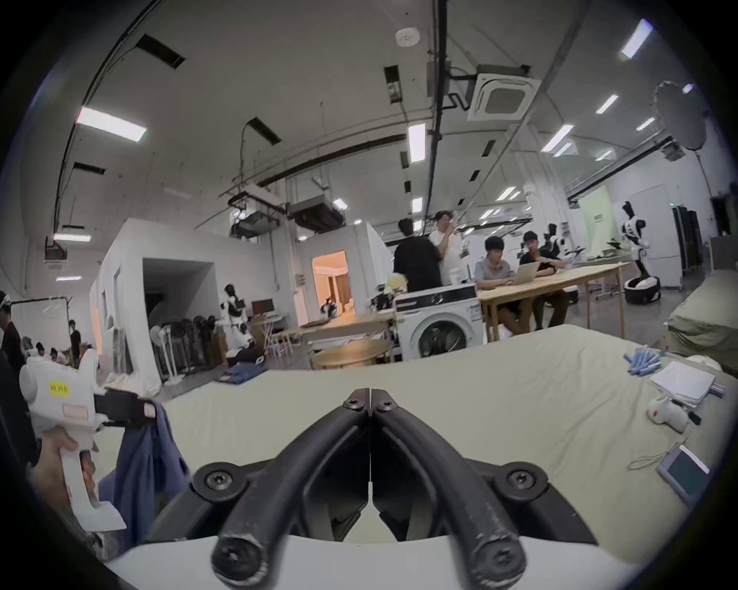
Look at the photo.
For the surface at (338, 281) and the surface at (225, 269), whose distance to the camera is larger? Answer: Probably the surface at (338, 281).
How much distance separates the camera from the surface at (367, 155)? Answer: I'd estimate 6.18 meters.
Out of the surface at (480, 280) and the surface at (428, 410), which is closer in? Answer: The surface at (428, 410) is closest.
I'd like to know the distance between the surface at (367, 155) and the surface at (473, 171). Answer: Roughly 4.87 meters in a straight line.
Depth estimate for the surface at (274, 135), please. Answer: Close to 4.21 meters.
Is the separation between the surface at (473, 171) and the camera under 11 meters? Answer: yes
